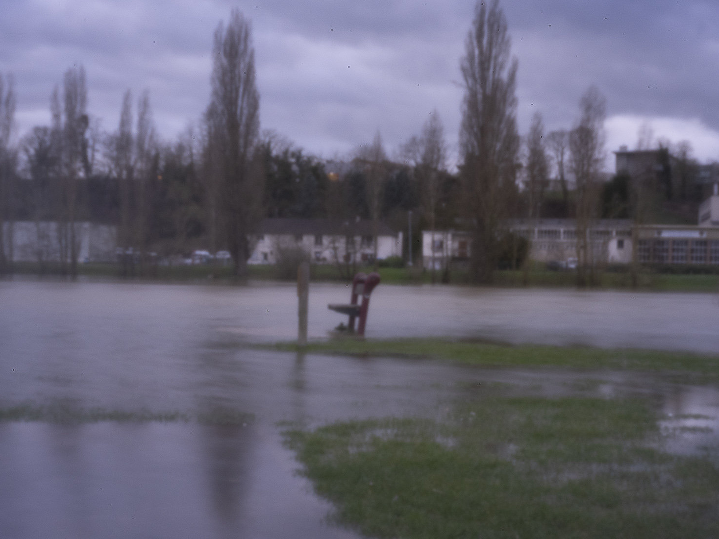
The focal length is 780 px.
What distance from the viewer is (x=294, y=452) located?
19.2ft

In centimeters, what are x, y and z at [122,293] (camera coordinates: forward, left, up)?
(3162, 953, -96)

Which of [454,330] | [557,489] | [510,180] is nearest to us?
[557,489]

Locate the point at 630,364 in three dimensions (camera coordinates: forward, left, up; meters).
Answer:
(11.47, -4.05, -1.42)

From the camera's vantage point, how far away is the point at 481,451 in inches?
232

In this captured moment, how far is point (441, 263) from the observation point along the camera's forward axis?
59180 millimetres

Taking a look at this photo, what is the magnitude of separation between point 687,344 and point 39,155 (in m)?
60.1

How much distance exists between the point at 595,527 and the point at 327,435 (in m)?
2.69

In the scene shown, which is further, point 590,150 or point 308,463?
point 590,150

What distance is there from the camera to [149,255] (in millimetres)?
59154

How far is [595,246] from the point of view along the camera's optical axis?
54553 mm

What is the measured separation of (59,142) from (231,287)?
2455 cm

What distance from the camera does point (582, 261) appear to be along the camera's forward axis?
5326 centimetres

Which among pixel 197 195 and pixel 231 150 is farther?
pixel 197 195

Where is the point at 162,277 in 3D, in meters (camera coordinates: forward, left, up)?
(55.49, 13.87, -0.58)

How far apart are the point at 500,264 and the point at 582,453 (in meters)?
53.9

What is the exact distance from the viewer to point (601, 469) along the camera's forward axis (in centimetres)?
547

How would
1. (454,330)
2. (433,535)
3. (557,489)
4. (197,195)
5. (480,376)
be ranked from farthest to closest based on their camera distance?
(197,195), (454,330), (480,376), (557,489), (433,535)

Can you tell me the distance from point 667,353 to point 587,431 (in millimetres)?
7154

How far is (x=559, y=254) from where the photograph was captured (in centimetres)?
6635

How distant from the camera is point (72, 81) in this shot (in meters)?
57.6

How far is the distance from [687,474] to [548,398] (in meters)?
3.06

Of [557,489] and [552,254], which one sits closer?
[557,489]
